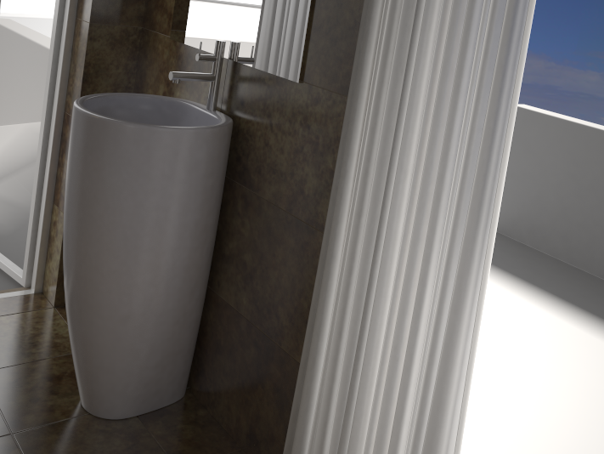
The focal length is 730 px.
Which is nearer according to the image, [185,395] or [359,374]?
[359,374]

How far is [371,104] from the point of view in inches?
66.0

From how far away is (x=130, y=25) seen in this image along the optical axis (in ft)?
8.74

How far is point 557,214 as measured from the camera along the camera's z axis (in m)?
4.31

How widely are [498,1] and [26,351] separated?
1.97 meters

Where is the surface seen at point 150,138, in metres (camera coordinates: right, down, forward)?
(-0.40, -0.23, 1.95)

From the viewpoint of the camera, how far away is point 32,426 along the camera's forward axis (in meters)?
2.27

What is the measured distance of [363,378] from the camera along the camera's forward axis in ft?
5.85

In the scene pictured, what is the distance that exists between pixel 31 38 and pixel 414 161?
1.91m

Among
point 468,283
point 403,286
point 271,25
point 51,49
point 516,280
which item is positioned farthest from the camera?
point 516,280

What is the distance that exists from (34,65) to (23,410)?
1278mm

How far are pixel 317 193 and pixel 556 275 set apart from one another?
2.57 meters

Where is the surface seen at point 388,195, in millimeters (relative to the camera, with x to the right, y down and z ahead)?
(194, -69, 1671)

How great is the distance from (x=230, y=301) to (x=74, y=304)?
1.44ft

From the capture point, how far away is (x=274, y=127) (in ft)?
6.77

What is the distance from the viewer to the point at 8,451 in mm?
2164

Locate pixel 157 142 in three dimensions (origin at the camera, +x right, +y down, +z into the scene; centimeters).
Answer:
(-38, -22, 196)

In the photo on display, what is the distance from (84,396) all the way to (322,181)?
99 cm

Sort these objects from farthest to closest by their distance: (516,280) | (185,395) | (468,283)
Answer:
(516,280) > (185,395) > (468,283)

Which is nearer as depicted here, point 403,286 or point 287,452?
point 403,286

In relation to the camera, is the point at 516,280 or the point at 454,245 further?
the point at 516,280

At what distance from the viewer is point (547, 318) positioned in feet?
11.6

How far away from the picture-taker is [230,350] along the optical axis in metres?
2.33
